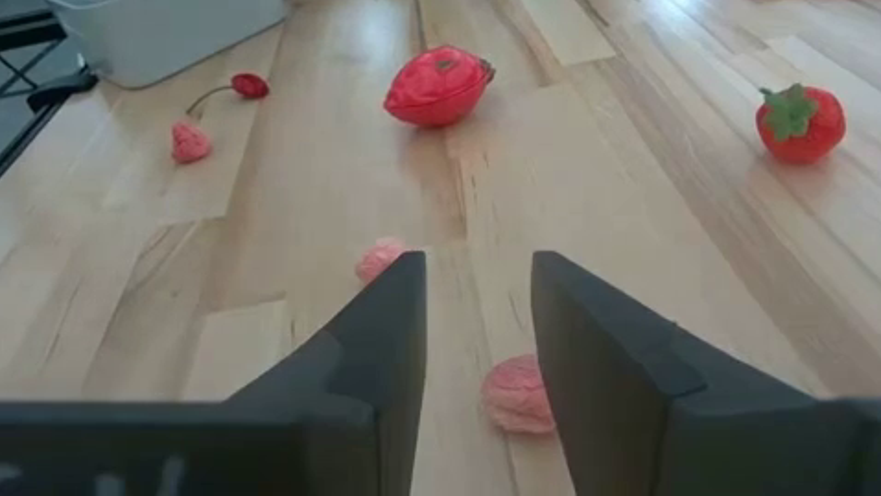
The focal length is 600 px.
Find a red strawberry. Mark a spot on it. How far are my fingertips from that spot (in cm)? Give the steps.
Where the fingertips would meet: pixel (489, 268), depth: about 10.9 cm
Red strawberry: pixel (800, 115), depth: about 28.8 cm
Forward = object depth - fingertip depth = 28.8 - 10.9 = 17.9 cm
Right of the fingertips: about 16.9 cm
Down from the fingertips: about -4.4 cm
Straight-line distance = sqrt(forward^2 + right^2 + down^2) = sqrt(17.9^2 + 16.9^2 + (-4.4)^2) = 25.0 cm
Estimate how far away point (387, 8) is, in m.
0.599
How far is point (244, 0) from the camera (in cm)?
57.9
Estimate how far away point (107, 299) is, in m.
0.316
